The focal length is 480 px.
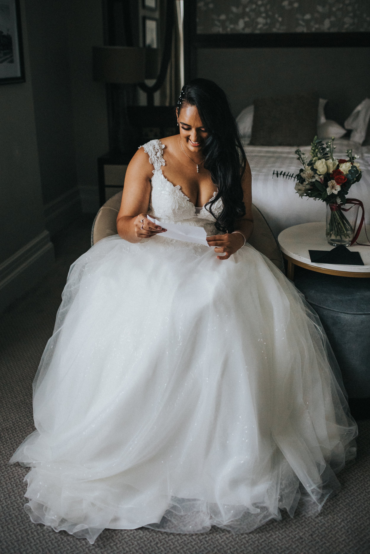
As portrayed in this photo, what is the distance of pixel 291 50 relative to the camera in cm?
429

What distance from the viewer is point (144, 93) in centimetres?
461

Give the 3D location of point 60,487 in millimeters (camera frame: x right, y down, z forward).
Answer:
(-404, 685, 1549)

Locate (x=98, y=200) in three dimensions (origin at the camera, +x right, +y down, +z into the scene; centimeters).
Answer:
(-88, -79, 488)

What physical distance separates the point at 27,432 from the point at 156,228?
99 cm

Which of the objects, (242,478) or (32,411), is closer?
(242,478)

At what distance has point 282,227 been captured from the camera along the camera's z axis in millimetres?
2736

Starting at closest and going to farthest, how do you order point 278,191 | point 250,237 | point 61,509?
point 61,509 → point 250,237 → point 278,191

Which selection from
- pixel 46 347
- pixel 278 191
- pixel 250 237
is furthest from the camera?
pixel 278 191

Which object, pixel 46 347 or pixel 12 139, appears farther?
pixel 12 139

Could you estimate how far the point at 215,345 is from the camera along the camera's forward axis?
152 cm

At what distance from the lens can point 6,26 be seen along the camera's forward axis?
2793 mm

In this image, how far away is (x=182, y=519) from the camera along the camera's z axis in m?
1.49

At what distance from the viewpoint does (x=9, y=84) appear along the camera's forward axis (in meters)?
2.85

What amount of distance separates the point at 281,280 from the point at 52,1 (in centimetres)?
355

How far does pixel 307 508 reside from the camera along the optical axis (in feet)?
5.09

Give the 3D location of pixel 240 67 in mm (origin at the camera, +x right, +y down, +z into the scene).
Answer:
(511, -1932, 4398)

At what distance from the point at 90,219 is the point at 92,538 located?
3.60 meters

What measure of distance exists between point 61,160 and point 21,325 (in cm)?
221

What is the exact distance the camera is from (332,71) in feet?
14.1

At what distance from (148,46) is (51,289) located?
8.68 ft

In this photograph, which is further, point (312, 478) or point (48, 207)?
point (48, 207)

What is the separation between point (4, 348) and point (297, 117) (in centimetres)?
295
